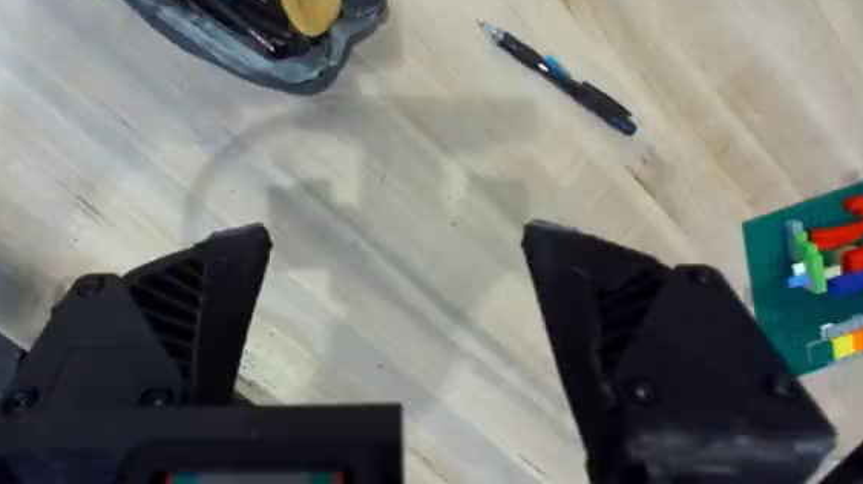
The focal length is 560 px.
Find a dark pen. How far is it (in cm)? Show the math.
Position in the image: (557, 77)
Edges: (484, 21), (637, 130)
Apparent span = sqrt((637 - 484)^2 + (130 - 21)^2) = 188 px
Physical span: about 14.2 cm
Distance = focal length * physical span / apparent span = 560 * 14.2 / 188 = 42.3 cm
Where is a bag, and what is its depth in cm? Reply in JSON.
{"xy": [249, 2], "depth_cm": 35.3}
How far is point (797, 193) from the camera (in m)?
0.463
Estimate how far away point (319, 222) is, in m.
0.414
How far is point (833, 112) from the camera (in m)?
0.451
